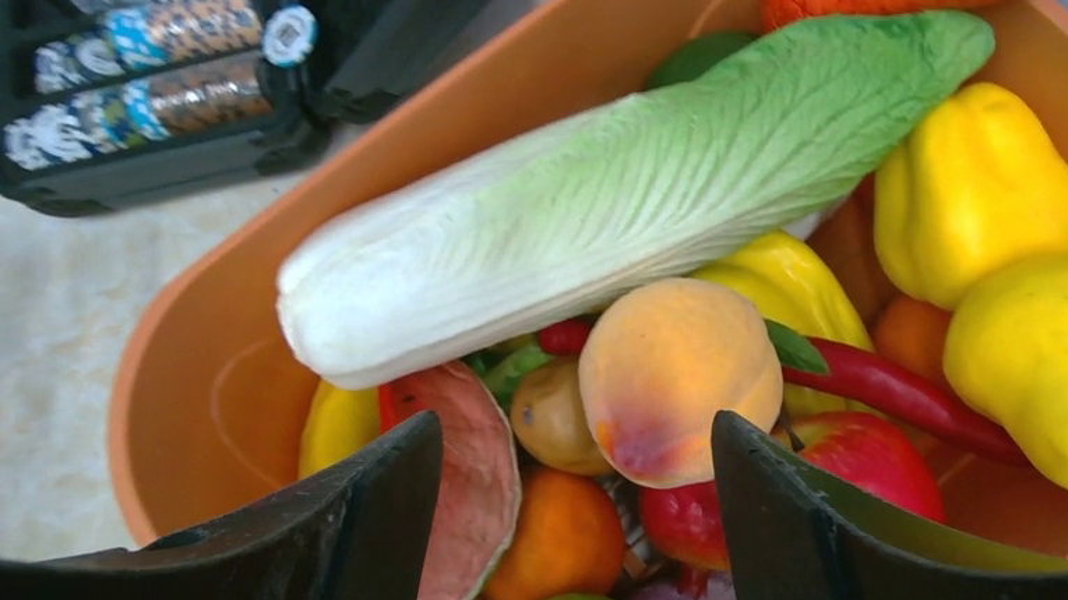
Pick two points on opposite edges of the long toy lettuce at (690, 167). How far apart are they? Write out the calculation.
Actual size ≈ 29.3 cm
Edge pixels: (285, 334), (994, 43)
Size in the image = √((994 − 285)² + (334 − 43)²) = 766 px
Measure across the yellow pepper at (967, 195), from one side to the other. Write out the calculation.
Actual size ≈ 7.0 cm
Edge pixels: (929, 113), (1000, 267)
Size in the image = √((1000 − 929)² + (267 − 113)²) = 170 px
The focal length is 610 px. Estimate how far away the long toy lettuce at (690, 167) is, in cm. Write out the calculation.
Depth = focal length × actual size ÷ size in the image = 610 × 29.3 ÷ 766 = 23.3 cm
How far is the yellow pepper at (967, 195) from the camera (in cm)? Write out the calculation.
Depth = focal length × actual size ÷ size in the image = 610 × 7.0 ÷ 170 = 25.1 cm
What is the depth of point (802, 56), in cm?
23.9
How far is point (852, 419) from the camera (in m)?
0.225
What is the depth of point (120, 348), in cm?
40.6
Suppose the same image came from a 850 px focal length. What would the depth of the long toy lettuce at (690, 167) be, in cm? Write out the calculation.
Depth = focal length × actual size ÷ size in the image = 850 × 29.3 ÷ 766 = 32.5 cm
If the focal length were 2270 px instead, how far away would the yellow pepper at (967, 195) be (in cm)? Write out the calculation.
Depth = focal length × actual size ÷ size in the image = 2270 × 7.0 ÷ 170 = 93.5 cm
